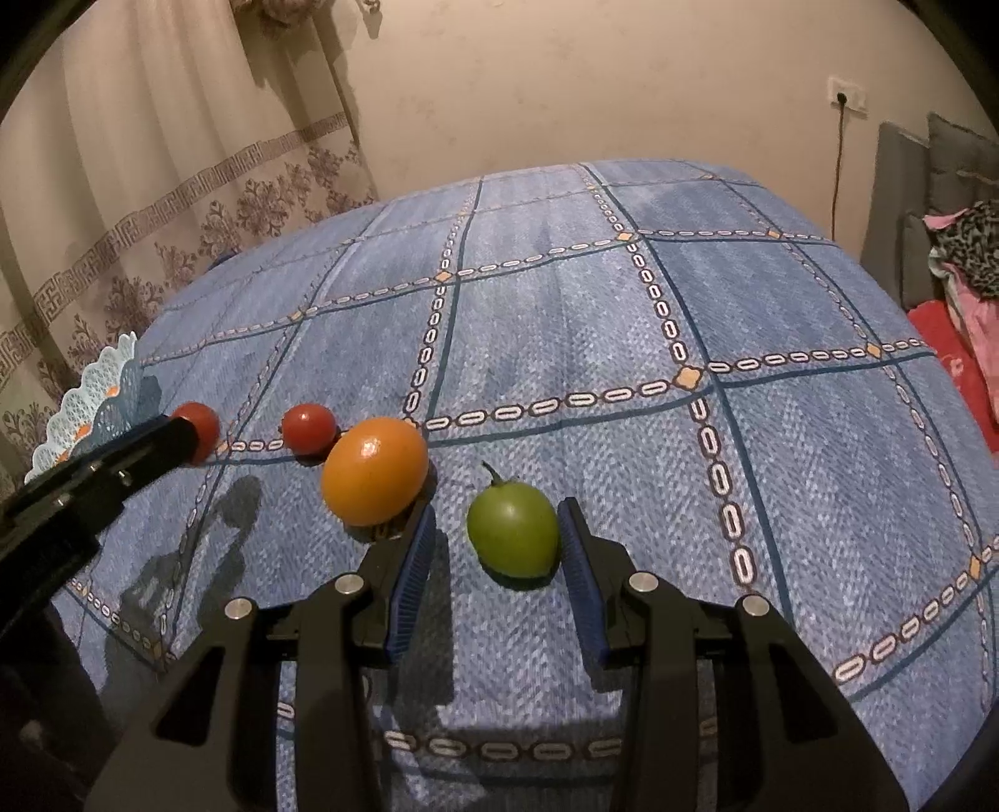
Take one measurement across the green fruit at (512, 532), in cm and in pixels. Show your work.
Actual size ≈ 2.9 cm
Edge pixels: (500, 574), (527, 485)
Apparent size = √((527 - 500)² + (574 - 485)²) = 93 px
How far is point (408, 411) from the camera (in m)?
0.178
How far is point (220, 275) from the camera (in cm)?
43.3
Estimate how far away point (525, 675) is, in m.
0.095
